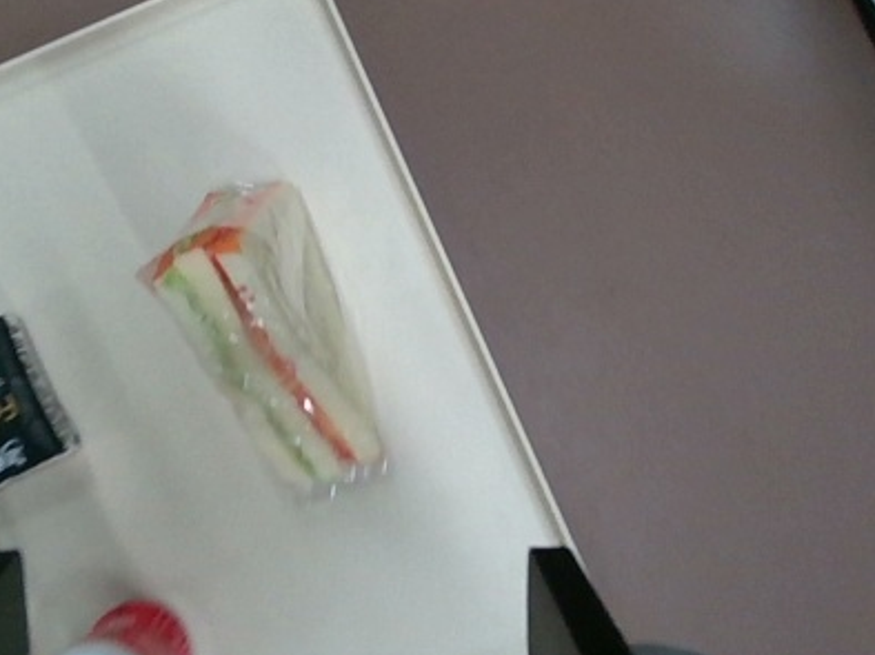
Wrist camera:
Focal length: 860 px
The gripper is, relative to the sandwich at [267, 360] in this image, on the right.
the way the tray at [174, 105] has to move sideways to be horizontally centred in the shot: right.
